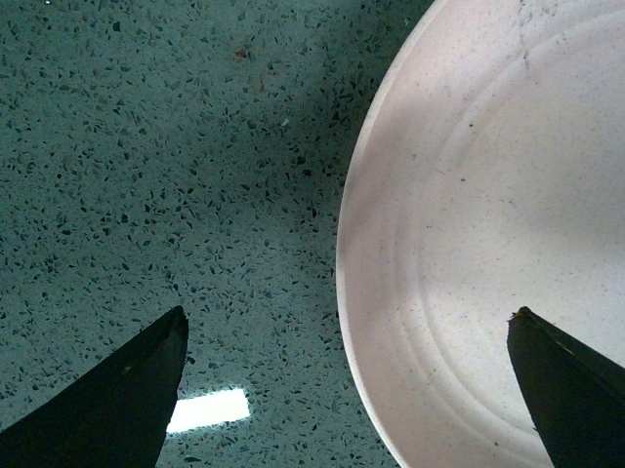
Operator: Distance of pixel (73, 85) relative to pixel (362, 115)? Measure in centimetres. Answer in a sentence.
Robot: Pixel (73, 85) lies at a distance from pixel (362, 115) of about 10.2 cm.
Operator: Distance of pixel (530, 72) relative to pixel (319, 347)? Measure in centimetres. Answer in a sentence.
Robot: Pixel (530, 72) lies at a distance from pixel (319, 347) of about 12.0 cm.
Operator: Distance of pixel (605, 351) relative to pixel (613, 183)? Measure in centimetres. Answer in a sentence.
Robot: Pixel (605, 351) lies at a distance from pixel (613, 183) of about 6.1 cm.
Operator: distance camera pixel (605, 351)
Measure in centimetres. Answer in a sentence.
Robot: Pixel (605, 351) appears at a camera distance of 14.2 cm.
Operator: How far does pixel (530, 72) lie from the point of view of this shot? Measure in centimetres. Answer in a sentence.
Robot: From the viewpoint of this photo, pixel (530, 72) is 12.8 cm away.
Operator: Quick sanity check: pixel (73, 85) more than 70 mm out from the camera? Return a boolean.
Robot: True
